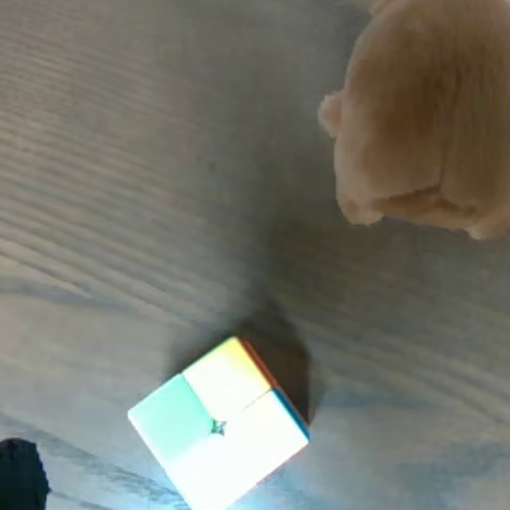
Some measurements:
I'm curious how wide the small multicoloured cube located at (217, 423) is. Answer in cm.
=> 5.0 centimetres.
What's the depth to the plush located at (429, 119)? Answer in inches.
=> 8.8 inches.
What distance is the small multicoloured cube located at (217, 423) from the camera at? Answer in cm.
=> 22.3 centimetres.
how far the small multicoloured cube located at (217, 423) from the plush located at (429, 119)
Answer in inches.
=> 5.4 inches.
